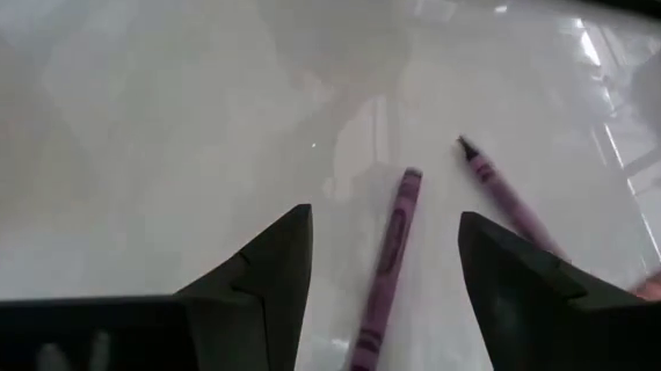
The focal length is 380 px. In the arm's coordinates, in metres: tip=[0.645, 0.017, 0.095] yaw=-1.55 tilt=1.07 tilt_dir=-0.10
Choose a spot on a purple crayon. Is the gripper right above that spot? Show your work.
Purple crayon: at (365, 354)
Spot straight below the gripper: (353, 285)
Error right in the image ≈ 0.005 m
Error up in the image ≈ -0.023 m
Image right, in the arm's axes = (cos(yaw), sin(yaw)) = (cos(-1.55), sin(-1.55)) = (0.021, -1.000)
Image up, in the arm's axes = (-sin(yaw), cos(yaw)) = (1.000, 0.021)
Move = error right * image right + error up * image up = 0.005 * (0.021, -1.000) + (-0.023) * (1.000, 0.021) = (-0.023, -0.005) m
Goal = tip + move = (0.645, 0.017) + (-0.023, -0.005) = (0.622, 0.012) m
Distance to move = sqrt((-0.023)^2 + (-0.005)^2) = 0.024 m
Lined up (within 0.02 m)? 0.024 >= 0.02, so no
